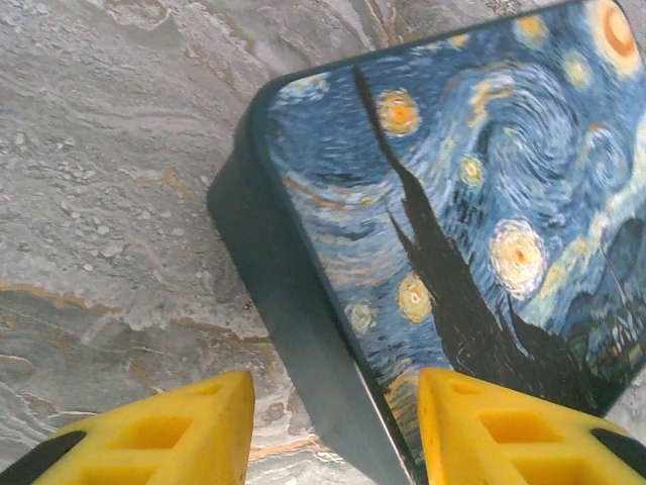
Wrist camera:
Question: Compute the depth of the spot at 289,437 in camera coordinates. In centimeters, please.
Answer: 15.5 centimeters

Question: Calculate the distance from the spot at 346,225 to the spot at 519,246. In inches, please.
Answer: 2.2 inches

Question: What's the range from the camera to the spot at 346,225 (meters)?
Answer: 0.089 meters

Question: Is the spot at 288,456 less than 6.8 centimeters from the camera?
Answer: nope

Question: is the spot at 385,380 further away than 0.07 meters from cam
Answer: yep

